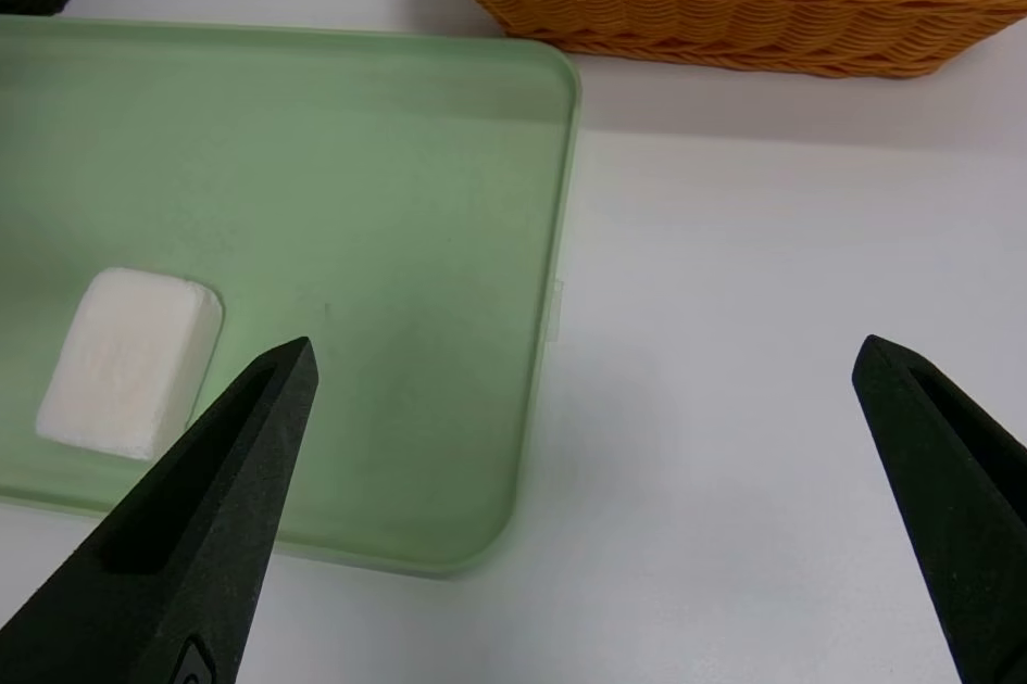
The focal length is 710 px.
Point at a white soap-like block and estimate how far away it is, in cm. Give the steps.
Pixel: (130, 364)
Edges: (100, 452), (162, 275)
Apparent size = √((162 − 100)² + (452 − 275)²) = 188 px
True size ≈ 8.5 cm
Distance from the camera = focal length × true size ÷ apparent size = 710 × 8.5 ÷ 188 = 32.1 cm
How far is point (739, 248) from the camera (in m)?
0.334
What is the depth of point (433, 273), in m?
0.343
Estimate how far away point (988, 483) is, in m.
0.084
